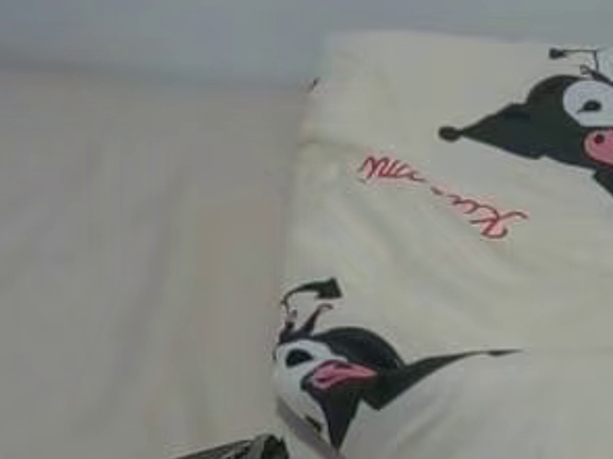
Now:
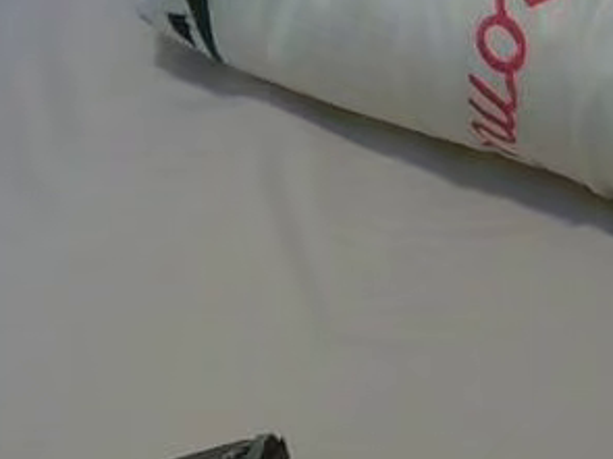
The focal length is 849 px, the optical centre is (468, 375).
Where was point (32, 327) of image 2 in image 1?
out of view
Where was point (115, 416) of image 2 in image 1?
out of view
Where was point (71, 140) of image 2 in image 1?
out of view
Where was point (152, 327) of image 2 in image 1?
out of view
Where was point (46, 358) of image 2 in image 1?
out of view
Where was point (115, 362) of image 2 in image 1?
out of view
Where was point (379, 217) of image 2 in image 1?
out of view
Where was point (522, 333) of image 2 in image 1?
out of view
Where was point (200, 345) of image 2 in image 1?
out of view
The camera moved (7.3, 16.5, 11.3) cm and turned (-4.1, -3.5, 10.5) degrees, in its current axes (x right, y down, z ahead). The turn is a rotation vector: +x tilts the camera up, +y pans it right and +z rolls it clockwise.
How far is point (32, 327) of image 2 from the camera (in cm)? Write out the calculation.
Match in image 1: out of view, so can't triangulate
Estimated depth: about 30.5 cm
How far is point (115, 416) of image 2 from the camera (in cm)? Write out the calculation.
Match in image 1: out of view, so can't triangulate
Estimated depth: about 26.9 cm
